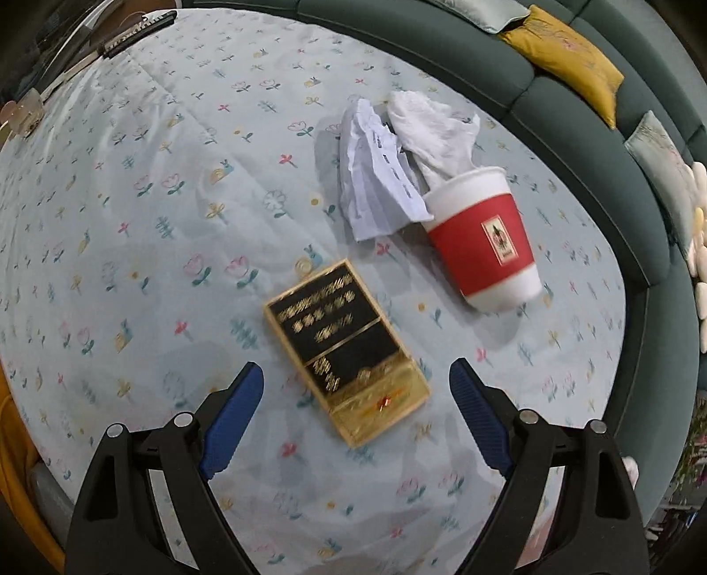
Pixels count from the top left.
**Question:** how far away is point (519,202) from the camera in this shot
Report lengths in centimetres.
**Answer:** 20.8 cm

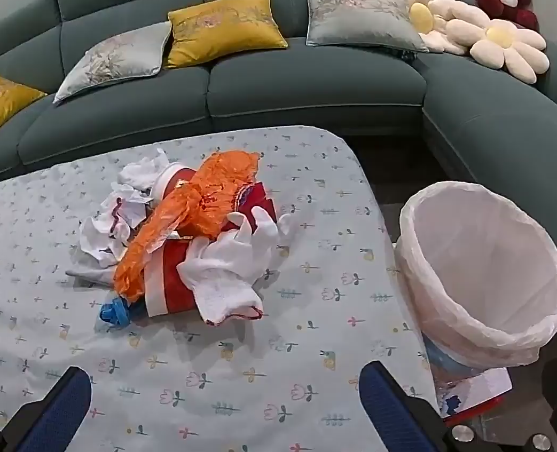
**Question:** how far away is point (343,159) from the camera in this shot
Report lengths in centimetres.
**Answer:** 50.2 cm

